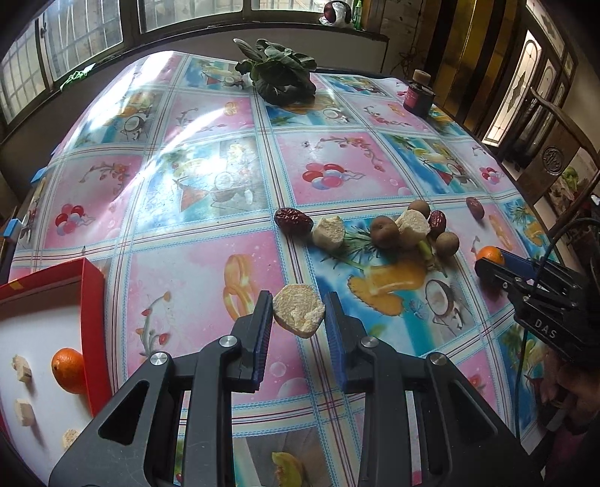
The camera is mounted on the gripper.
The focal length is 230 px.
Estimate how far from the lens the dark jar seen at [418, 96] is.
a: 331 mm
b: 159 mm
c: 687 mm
a: 331 mm

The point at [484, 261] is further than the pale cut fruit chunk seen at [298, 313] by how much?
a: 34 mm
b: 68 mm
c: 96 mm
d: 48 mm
d: 48 mm

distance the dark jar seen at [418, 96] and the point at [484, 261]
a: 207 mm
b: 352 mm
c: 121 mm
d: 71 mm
b: 352 mm

